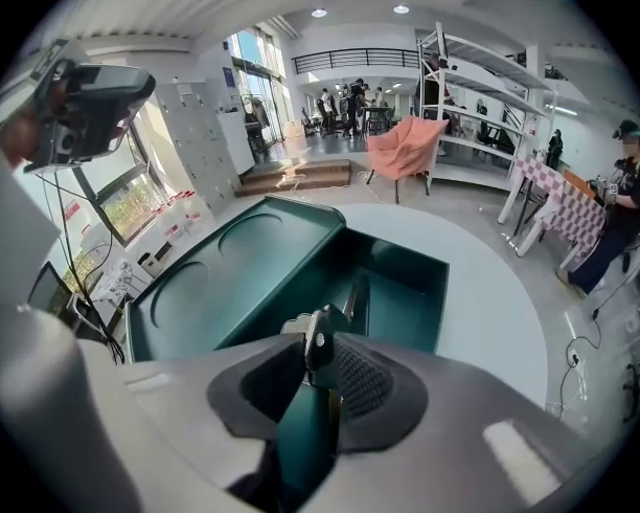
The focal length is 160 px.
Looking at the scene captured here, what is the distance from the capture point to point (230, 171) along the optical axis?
204.2 cm

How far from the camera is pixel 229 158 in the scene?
6.422 feet

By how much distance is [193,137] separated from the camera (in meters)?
1.323

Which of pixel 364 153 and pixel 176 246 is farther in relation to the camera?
pixel 364 153

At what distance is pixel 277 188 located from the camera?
2.080 meters

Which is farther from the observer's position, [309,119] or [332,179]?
[309,119]

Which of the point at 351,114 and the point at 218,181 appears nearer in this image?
the point at 218,181

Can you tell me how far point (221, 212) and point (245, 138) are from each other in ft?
4.345

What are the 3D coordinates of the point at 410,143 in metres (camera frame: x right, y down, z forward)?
(0.797, -0.992, 1.090)

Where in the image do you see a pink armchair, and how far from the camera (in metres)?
(410, 143), 1.090 metres

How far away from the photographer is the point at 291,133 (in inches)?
159.00

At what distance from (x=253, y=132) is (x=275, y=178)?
4.881ft

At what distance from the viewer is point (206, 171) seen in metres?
1.655

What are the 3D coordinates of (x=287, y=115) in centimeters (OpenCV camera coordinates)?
(-98.6, -418.9, 368.1)

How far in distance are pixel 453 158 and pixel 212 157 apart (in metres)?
3.624

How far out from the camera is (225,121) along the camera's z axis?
1651 mm

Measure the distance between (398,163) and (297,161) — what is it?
5.552 feet

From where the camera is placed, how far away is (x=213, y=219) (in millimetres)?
1815
